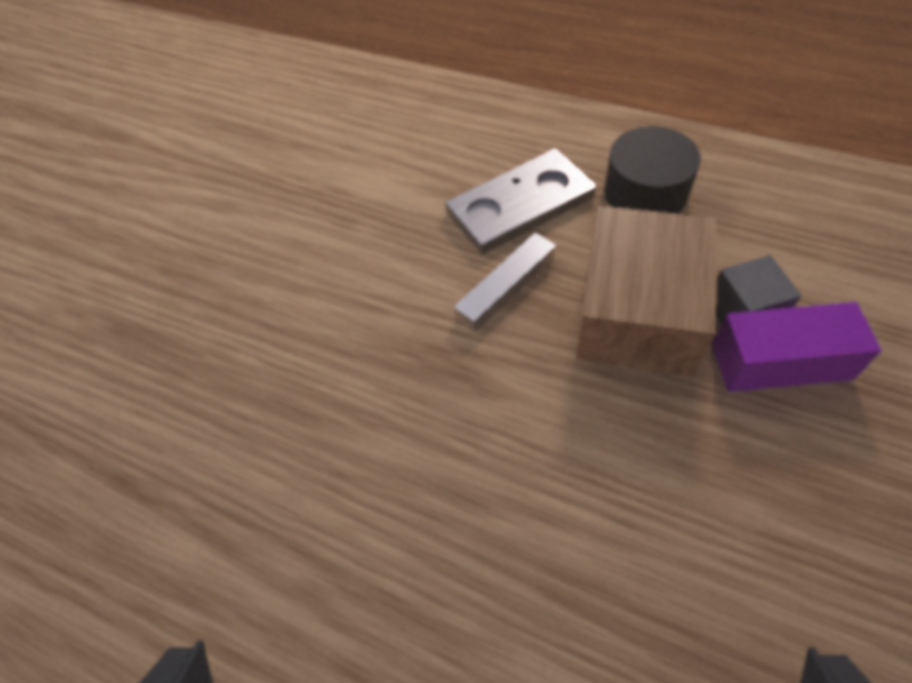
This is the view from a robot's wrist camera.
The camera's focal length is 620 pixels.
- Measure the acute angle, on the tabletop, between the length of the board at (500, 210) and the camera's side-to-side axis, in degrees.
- roughly 31°
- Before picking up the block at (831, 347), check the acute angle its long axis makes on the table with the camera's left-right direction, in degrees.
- roughly 4°
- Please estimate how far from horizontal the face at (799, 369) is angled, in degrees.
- roughly 90°
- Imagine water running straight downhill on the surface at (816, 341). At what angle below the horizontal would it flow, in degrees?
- roughly 0°
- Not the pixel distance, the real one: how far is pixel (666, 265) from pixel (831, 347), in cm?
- roughly 8 cm
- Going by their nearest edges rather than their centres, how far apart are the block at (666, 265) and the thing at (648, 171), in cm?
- roughly 3 cm
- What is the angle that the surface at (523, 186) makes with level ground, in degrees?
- roughly 3°
